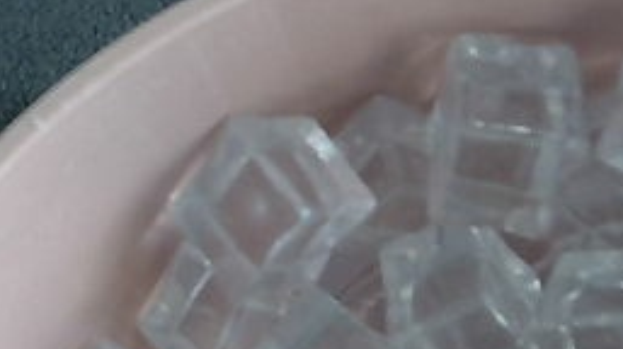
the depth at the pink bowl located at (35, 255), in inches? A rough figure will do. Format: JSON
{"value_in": 7}
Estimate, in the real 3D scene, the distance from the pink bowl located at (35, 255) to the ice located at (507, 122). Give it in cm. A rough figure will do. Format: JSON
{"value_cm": 8}
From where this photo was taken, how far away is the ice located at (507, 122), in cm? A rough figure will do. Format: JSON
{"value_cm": 18}
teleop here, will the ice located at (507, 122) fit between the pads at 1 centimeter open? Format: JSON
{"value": false}
